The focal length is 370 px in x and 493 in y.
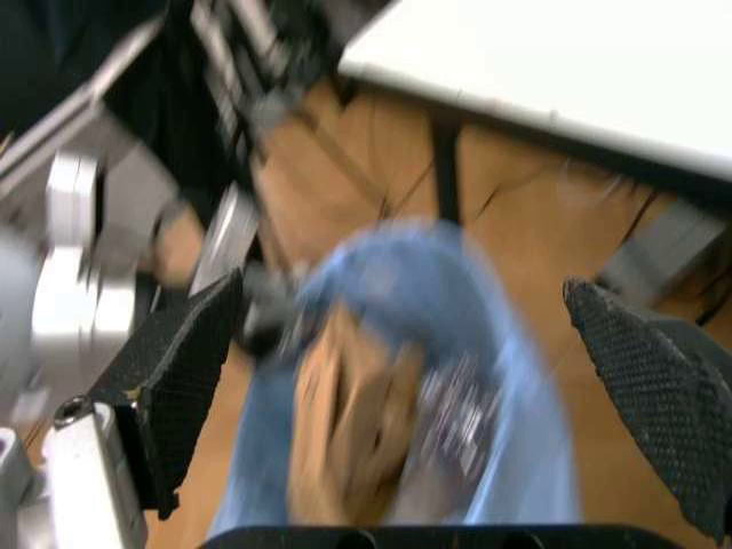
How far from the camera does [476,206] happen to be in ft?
4.660

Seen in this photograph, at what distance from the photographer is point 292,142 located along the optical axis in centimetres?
240.3

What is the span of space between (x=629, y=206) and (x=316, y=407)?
1282 mm

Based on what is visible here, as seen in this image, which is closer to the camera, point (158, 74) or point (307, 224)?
point (158, 74)

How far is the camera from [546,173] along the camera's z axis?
4.401 ft

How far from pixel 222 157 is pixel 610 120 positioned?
964 mm

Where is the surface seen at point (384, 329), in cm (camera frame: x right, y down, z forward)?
(2.3, 4.0, 37.7)

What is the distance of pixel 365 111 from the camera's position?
219.6 cm

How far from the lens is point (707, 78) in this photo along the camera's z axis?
235 mm

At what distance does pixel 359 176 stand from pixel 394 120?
356 millimetres

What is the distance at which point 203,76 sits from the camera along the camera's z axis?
927 mm

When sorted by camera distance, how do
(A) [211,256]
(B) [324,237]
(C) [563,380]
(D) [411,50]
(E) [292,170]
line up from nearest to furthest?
(A) [211,256] → (D) [411,50] → (C) [563,380] → (B) [324,237] → (E) [292,170]

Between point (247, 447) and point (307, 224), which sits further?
point (307, 224)

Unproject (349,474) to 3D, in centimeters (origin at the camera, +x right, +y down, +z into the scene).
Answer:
(-0.8, 8.6, 21.4)

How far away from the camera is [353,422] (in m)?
0.216

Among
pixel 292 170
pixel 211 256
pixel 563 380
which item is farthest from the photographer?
pixel 292 170

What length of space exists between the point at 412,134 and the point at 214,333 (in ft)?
6.163

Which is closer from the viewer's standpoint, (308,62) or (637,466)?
(637,466)

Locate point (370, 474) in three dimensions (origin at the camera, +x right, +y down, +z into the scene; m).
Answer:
(0.005, 0.094, 0.235)

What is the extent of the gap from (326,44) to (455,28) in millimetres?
2016

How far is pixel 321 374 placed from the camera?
21.5 centimetres

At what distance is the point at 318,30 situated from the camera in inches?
86.09
